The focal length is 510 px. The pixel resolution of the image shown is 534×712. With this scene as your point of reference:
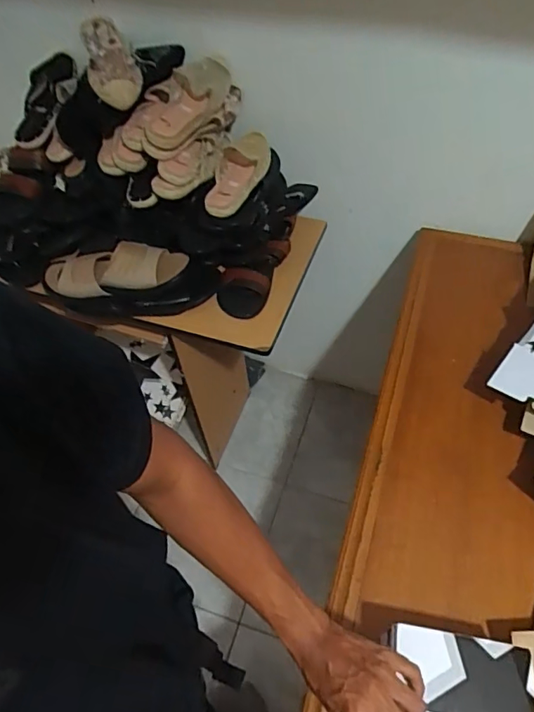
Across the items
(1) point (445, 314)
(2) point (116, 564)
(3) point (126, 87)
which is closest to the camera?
(2) point (116, 564)

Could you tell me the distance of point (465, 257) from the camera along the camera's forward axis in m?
1.048

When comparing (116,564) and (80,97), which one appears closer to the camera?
(116,564)

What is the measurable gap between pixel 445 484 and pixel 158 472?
51.7 cm

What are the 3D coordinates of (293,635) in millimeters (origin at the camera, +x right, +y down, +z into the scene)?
(26, 278, 502)

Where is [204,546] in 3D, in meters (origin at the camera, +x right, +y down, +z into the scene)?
(-0.058, 0.176, 0.467)

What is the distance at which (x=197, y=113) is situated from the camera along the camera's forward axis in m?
0.872

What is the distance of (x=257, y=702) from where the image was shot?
1.249 meters

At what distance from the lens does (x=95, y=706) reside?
361 mm

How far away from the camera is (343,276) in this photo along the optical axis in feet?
4.396

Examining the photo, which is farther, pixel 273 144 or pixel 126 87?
pixel 273 144

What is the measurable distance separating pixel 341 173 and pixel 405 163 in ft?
0.437

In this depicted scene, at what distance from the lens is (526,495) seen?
0.754 metres

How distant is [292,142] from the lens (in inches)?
41.22

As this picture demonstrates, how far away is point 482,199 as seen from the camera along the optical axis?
104.3 centimetres

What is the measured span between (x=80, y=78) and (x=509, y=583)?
46.55 inches

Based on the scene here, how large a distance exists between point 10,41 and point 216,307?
59.3 centimetres

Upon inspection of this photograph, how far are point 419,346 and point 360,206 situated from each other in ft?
1.305

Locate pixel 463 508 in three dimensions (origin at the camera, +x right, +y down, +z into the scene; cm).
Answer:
(29.3, 22.8, 75.6)

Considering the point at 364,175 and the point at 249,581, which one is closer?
the point at 249,581

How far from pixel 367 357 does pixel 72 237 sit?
1.011m

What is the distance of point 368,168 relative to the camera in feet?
3.449

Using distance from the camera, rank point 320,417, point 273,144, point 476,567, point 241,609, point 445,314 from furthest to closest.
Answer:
point 320,417
point 241,609
point 273,144
point 445,314
point 476,567
